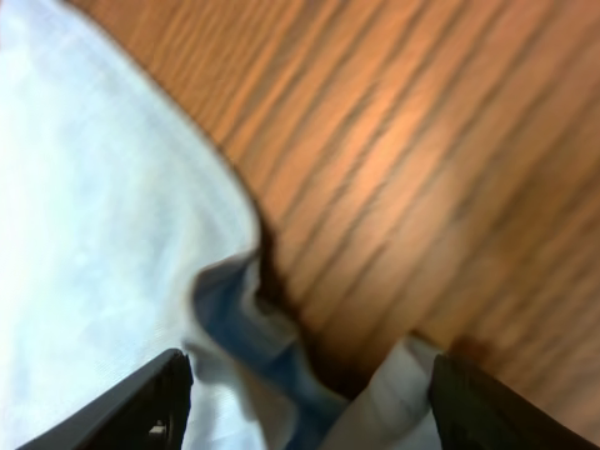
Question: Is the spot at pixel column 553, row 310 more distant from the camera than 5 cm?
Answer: yes

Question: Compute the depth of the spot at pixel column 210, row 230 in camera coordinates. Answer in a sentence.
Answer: The camera is 13.7 cm from the spot at pixel column 210, row 230.

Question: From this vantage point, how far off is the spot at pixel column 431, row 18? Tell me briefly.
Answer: Looks like 10.5 cm.

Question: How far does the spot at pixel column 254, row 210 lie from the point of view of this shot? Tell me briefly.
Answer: Looks like 13.0 cm.

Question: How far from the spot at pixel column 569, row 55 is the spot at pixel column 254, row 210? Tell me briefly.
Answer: Looks like 9.3 cm.

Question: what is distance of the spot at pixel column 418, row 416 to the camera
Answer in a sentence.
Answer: It's roughly 10.8 cm from the lens.

